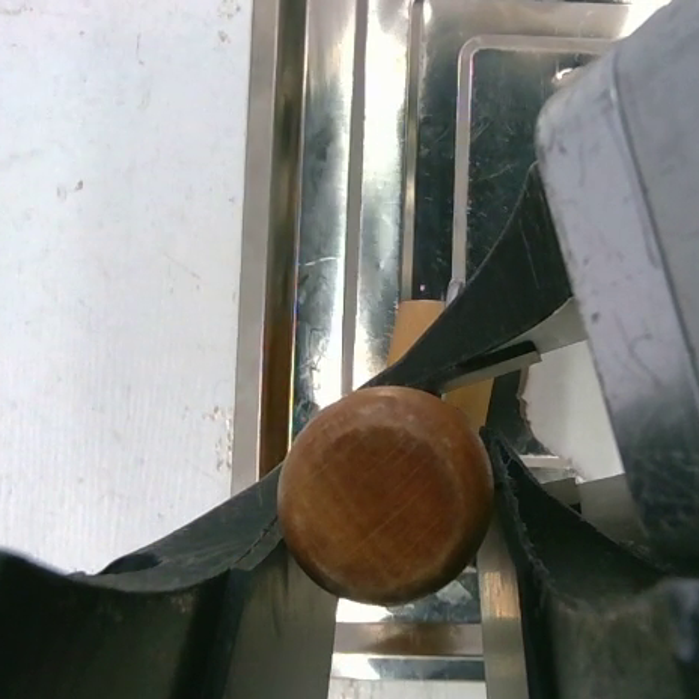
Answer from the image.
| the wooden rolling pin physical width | 3.1 cm |
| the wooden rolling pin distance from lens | 9.2 cm |
